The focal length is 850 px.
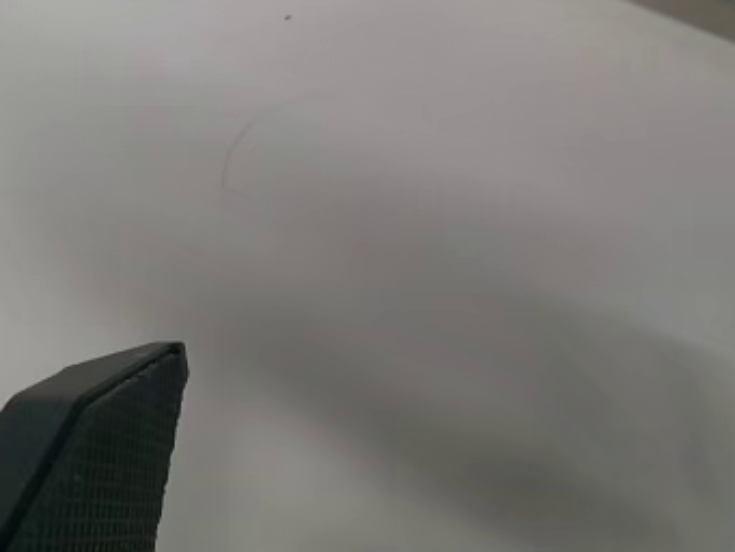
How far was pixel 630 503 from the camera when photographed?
0.116 meters

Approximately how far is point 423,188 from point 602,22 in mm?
51

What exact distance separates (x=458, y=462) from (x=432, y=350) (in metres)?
0.019

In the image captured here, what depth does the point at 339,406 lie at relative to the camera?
13.1 cm

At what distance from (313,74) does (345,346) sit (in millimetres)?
60

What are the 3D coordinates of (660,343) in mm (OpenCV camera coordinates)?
(45, 10, 129)

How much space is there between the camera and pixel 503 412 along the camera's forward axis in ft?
0.419

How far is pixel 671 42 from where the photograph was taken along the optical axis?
16.0 cm

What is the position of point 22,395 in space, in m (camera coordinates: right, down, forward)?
(-0.031, 0.011, 0.077)

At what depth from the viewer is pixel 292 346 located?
0.137m

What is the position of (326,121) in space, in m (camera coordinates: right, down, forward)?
(-0.008, -0.029, 0.162)

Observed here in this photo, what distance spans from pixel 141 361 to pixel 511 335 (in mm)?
64

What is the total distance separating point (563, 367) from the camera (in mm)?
130

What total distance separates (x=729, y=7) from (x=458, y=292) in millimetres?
82

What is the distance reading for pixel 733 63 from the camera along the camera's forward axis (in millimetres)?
157

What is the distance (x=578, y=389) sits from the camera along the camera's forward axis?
127mm

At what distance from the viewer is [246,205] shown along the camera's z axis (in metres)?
0.153
